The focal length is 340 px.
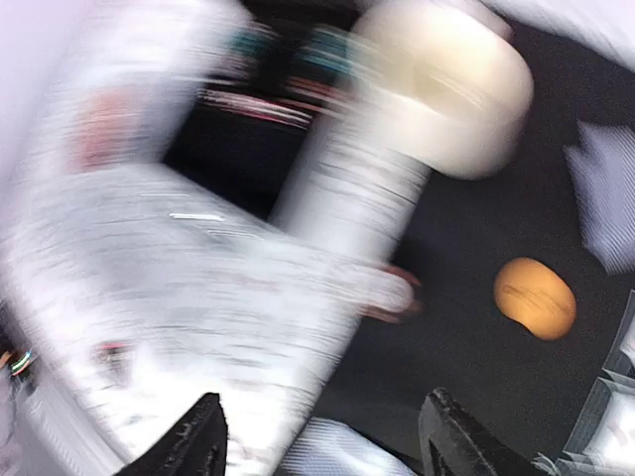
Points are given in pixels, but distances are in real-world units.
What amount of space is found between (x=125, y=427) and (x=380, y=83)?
1.469 feet

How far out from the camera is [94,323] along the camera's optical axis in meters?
0.352

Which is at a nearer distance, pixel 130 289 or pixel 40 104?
pixel 130 289

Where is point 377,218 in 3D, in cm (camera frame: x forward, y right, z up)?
(27.0, 4.7, 1.4)

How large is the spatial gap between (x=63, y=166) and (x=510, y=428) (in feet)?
2.125

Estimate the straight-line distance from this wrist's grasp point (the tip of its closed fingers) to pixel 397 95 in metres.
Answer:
0.178

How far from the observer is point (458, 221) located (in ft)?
0.820

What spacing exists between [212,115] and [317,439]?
321 mm

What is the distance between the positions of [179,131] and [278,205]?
147 millimetres

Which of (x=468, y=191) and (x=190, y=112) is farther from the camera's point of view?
(x=190, y=112)

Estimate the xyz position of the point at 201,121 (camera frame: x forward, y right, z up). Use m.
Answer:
(0.322, -0.121, 0.119)

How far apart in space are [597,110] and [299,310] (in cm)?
33.0

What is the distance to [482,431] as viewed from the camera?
0.065 metres

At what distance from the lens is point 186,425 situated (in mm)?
72

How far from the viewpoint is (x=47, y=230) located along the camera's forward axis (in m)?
0.412

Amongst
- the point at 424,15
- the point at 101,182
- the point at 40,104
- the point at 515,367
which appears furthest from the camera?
the point at 40,104

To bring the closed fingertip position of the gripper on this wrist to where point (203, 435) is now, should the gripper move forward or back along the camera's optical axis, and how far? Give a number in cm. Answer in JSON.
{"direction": "back", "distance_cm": 1.7}

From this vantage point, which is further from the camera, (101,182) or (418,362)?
(101,182)

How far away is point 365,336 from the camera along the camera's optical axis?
10.17 inches

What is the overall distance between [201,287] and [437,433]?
0.272 meters

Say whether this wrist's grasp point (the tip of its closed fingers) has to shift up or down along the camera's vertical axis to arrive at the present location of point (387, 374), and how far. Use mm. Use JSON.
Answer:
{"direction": "down", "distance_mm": 57}

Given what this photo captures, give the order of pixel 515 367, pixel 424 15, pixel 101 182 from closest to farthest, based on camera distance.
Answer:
pixel 424 15, pixel 515 367, pixel 101 182

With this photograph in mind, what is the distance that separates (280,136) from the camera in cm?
29.3

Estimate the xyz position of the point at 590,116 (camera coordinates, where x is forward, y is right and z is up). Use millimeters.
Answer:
(224, 245, 108)

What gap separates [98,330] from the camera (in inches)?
13.71

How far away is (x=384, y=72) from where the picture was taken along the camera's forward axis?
0.665 ft

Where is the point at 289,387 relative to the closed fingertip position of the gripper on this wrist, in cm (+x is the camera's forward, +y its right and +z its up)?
(17.9, -2.7, -7.8)
